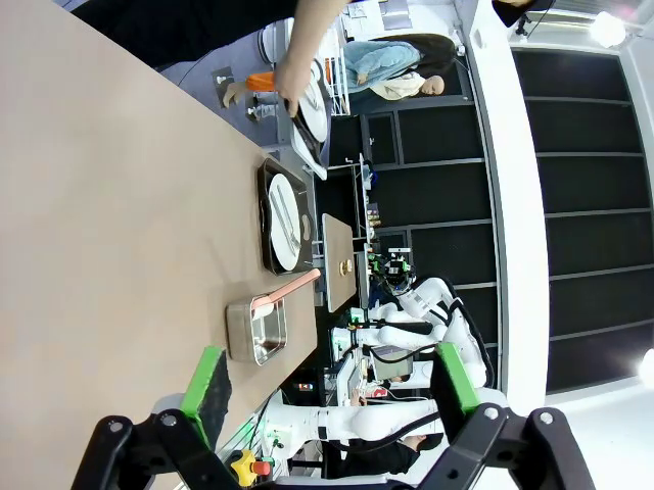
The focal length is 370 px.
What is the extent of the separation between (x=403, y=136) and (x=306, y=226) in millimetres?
3967

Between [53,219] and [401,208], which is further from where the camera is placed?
[401,208]

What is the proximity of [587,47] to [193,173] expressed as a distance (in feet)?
19.358

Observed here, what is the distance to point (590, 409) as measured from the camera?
379.2 centimetres

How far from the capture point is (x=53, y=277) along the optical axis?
28.8 centimetres

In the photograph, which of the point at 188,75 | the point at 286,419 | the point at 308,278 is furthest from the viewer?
the point at 188,75

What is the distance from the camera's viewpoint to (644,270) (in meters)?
3.935

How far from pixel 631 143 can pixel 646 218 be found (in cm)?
111.3

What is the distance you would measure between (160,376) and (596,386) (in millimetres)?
5911

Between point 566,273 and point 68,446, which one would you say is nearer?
point 68,446

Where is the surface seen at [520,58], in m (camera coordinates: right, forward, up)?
(2.747, 4.248, 2.715)

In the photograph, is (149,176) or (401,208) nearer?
(149,176)

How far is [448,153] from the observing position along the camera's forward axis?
4.678m

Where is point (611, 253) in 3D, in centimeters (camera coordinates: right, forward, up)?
(397.4, 409.2, -4.0)

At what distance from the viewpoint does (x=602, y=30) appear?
11.262 feet

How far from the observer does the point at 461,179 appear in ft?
15.341

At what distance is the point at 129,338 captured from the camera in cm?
38.9

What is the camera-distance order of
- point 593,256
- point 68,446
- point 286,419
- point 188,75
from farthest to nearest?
point 593,256, point 188,75, point 286,419, point 68,446

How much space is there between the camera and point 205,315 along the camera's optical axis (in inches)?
22.65

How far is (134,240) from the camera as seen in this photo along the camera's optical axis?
41.8 cm

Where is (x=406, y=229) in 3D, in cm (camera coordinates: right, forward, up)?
(106.5, 485.7, 28.8)

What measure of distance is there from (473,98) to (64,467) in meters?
5.402

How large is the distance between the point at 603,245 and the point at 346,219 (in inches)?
143.05
